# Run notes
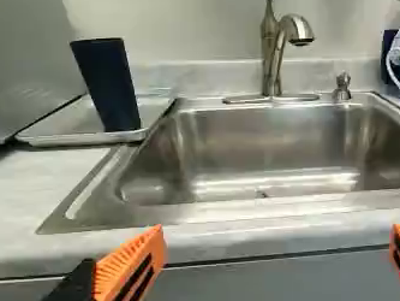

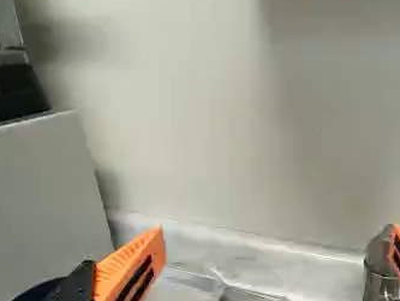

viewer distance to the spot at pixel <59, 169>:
0.493 metres
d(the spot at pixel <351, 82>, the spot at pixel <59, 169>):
0.442 metres
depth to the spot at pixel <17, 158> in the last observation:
0.441 metres
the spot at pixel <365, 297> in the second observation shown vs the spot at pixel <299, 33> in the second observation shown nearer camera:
the spot at pixel <365, 297> in the second observation shown
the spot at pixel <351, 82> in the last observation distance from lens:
0.353 metres
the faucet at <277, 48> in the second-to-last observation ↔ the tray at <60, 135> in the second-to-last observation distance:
0.466 metres
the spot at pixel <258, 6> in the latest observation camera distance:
0.388 metres
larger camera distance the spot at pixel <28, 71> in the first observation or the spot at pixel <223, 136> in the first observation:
the spot at pixel <223, 136> in the first observation
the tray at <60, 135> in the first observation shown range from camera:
0.596 metres
